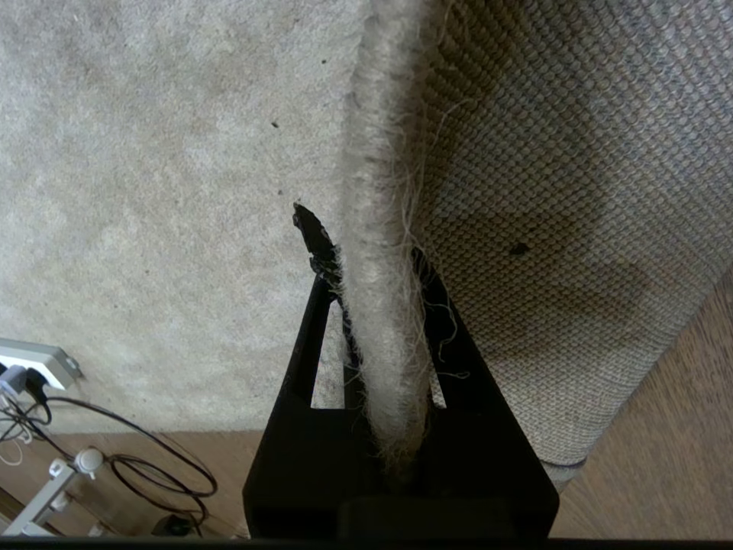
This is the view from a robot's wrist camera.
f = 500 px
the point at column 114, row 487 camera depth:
942 millimeters
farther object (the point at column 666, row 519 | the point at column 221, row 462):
the point at column 221, row 462
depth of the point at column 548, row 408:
201 millimeters
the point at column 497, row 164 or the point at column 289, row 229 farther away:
the point at column 289, row 229
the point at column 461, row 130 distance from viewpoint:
116 millimeters
